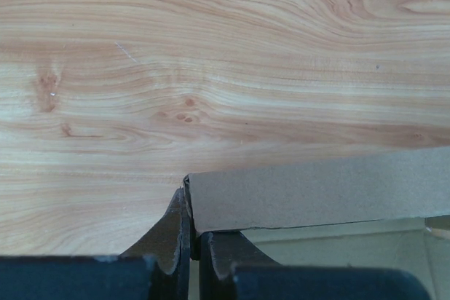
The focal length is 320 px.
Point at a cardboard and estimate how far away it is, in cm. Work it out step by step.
Pixel: (423, 183)
Edge pixels: (342, 158), (349, 221)
Span in pixels = sqrt((349 - 342)^2 + (221 - 158)^2) = 63 px
Physical span ≈ 2.1 cm
Depth = focal length * physical span / span in pixels = 320 * 2.1 / 63 = 10.7 cm
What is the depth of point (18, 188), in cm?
18.8
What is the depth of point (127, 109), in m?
0.197
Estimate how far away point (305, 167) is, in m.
0.104
